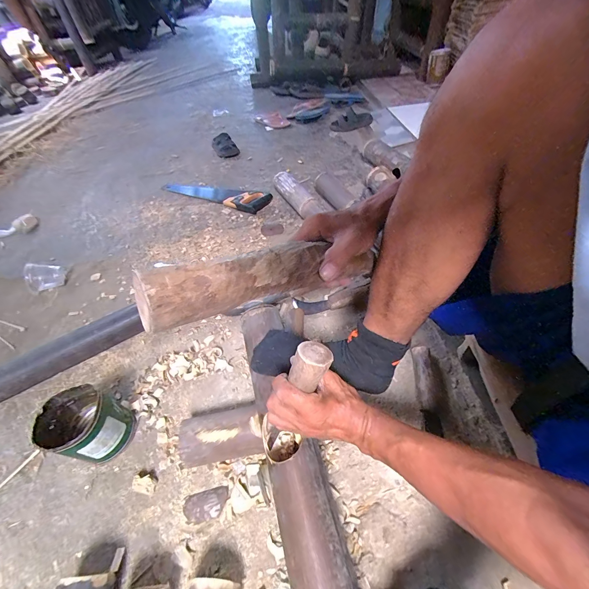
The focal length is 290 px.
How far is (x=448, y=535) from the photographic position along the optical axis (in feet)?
1.399

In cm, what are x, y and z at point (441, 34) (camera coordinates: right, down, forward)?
(78.1, -138.4, 153.7)

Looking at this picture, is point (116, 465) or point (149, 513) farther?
point (116, 465)

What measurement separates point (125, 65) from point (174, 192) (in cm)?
164.7

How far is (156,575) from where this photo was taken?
1.335 feet

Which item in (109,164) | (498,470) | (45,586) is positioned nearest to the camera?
(498,470)

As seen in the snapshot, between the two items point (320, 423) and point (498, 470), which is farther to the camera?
point (320, 423)

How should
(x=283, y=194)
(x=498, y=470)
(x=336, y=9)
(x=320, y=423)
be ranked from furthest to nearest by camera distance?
(x=336, y=9), (x=283, y=194), (x=320, y=423), (x=498, y=470)

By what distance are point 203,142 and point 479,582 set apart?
158.8 centimetres

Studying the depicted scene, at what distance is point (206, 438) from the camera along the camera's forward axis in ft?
1.552

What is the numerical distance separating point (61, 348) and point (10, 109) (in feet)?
5.311

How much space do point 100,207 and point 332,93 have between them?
130.3 centimetres

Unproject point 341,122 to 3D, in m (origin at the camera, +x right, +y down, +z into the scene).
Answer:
(0.218, -0.805, 1.352)

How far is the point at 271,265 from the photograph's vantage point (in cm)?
26.8

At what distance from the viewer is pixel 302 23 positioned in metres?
1.560

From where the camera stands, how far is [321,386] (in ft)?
1.217

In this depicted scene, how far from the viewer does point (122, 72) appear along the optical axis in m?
1.921

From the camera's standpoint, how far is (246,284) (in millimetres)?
250

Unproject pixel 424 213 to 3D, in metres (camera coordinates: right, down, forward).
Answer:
(0.127, -0.079, 0.282)

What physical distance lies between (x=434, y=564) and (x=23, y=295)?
3.513ft

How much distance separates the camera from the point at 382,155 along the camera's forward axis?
103.5 centimetres

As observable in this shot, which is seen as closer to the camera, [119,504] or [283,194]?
[119,504]

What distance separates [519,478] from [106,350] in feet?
2.429
